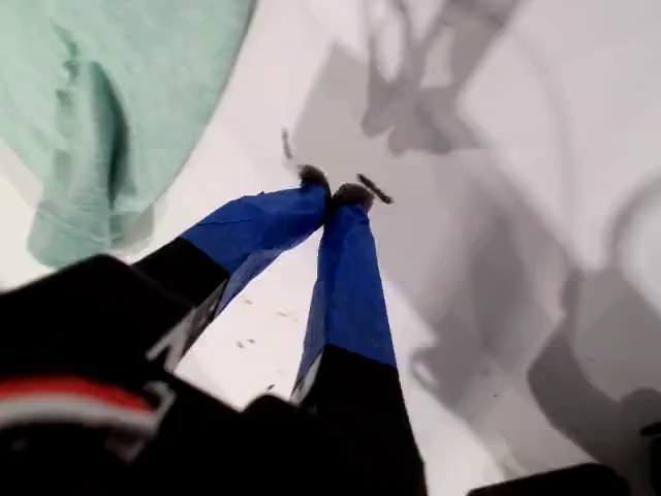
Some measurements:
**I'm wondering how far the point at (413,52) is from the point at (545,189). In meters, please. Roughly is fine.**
0.06 m

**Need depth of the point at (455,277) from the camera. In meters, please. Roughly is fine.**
0.19 m

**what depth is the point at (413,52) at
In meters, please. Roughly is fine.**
0.17 m

